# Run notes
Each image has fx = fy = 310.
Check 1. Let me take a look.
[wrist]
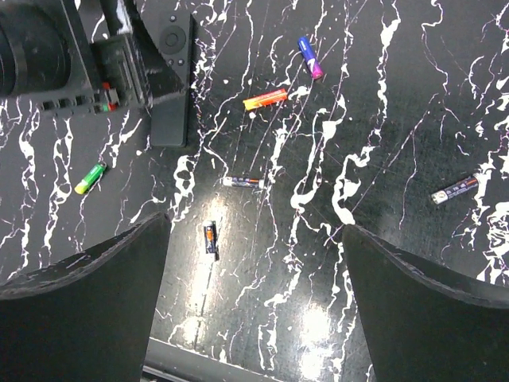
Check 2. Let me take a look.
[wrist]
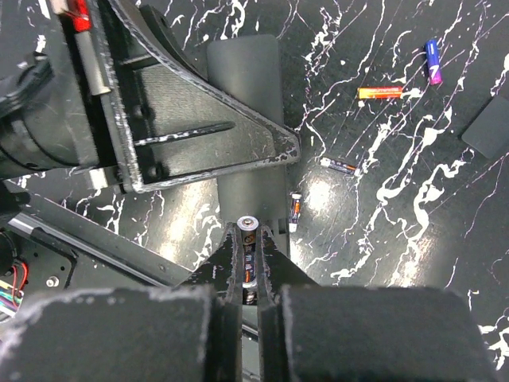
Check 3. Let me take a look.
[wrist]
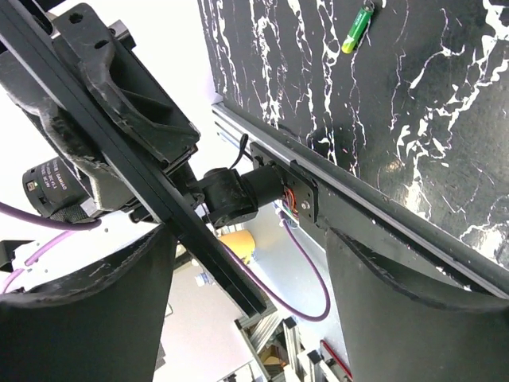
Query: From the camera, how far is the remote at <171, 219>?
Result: about 4.5 inches
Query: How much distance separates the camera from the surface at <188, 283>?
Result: about 98.6 inches
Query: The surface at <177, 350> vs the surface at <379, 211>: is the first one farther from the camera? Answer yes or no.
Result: yes
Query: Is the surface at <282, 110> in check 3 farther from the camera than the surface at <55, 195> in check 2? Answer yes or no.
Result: yes
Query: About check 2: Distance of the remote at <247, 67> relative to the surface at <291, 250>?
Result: about 9.7 inches
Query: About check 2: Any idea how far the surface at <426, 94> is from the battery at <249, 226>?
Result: about 11.4 inches
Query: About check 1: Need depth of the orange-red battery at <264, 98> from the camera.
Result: about 12.4 inches
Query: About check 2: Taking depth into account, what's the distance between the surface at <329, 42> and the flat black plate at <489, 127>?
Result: about 7.4 inches
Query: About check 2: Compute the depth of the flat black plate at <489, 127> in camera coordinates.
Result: about 12.5 inches
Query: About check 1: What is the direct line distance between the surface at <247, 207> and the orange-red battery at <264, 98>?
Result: about 4.4 inches
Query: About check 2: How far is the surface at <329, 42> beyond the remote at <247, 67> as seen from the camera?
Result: about 7.1 inches
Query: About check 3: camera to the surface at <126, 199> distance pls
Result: about 6.6 inches
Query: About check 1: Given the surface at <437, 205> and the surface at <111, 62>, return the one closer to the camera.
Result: the surface at <111, 62>
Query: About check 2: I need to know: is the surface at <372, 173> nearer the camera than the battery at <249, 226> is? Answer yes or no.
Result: no
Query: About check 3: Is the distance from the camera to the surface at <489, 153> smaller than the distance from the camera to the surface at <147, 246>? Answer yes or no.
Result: no
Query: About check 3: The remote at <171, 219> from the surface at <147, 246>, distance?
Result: about 0.5 inches
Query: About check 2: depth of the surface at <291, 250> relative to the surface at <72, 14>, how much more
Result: about 8.8 inches
